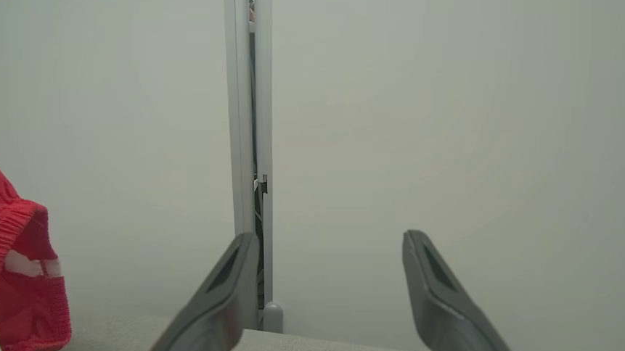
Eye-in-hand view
Give the depth of the surface at (542,298) relative to the camera. [cm] No need to be exact. Reply in plain English.
Maybe 55 cm.
Depth check: which is nearer the camera, the surface at (179,175) or the surface at (435,48)? Reply in plain English.
The surface at (435,48) is closest.
How far is the surface at (386,174) from the surface at (179,175), in cm? No need to be exact. Reply in plain English.
About 37 cm apart.
Tell me how far into the scene the surface at (194,53) sits, measured from the camera. [cm] No need to be exact. Reply in plain English.
Roughly 62 cm.
Say the depth of the surface at (374,180). [cm] No need to be exact. Reply in plain English.
About 59 cm.
What is the distance between the surface at (194,53) and the surface at (374,180), measured point to point, in cm? No need to be exact. Reply in plain English.
36 cm
is the surface at (386,174) closer than 120 cm to the camera
Reply YES or NO.
YES
Can you tell how far the surface at (528,307) is from the camera, in cm? No need to be exact. Reply in plain English.
Close to 56 cm.
